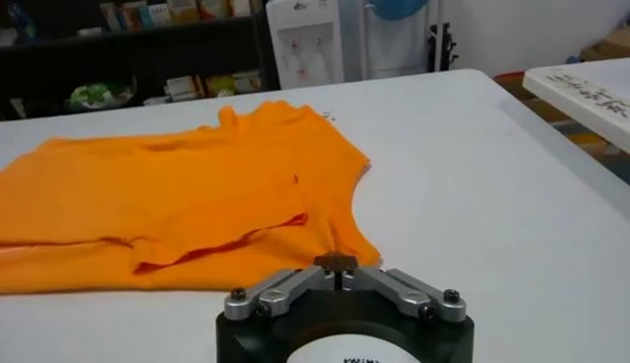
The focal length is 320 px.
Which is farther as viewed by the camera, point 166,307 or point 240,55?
point 240,55

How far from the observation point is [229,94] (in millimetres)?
1644

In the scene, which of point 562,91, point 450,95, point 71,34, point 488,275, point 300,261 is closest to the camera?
point 488,275

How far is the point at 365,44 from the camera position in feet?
5.659

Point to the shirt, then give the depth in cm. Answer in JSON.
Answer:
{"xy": [176, 198], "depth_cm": 36.3}

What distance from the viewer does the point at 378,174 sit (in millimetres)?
352

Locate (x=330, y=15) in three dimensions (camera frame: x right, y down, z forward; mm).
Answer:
(47, -688, 1322)

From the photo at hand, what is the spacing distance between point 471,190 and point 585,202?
0.295 ft

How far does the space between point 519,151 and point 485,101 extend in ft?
0.481

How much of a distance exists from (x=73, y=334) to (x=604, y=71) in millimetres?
614

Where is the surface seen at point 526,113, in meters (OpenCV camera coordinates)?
(0.272, -0.090, 0.419)

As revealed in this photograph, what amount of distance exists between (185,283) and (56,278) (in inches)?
4.85

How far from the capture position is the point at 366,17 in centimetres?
164.9

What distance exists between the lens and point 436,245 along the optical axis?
0.847 ft

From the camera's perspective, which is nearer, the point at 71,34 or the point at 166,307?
the point at 166,307

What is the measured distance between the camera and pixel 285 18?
1.325 metres

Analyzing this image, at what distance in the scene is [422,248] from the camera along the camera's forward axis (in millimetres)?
257

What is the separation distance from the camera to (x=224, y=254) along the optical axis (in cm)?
27.6
